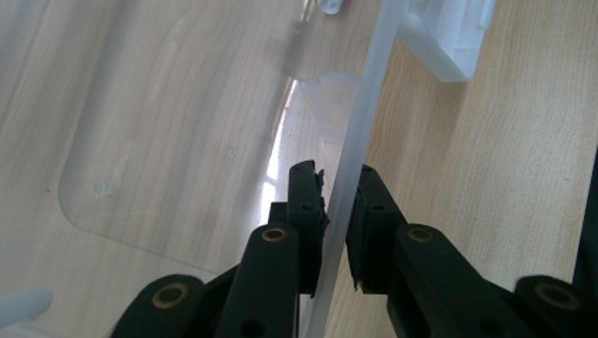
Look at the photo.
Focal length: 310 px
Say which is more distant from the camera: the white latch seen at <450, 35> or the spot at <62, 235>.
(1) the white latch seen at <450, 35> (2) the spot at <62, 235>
(2)
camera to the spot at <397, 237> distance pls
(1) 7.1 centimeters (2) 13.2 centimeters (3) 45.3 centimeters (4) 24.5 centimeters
(1)
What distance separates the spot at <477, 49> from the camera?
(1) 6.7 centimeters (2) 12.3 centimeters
(2)
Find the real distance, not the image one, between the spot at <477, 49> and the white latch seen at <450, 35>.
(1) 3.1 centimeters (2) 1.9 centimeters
(2)
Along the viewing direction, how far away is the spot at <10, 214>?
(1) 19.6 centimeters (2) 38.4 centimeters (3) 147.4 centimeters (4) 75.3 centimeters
(1)
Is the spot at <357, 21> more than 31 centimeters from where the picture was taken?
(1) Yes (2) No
(2)
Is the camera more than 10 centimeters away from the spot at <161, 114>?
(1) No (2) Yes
(2)
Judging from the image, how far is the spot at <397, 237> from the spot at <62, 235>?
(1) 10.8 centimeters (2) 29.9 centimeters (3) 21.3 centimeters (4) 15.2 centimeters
(3)
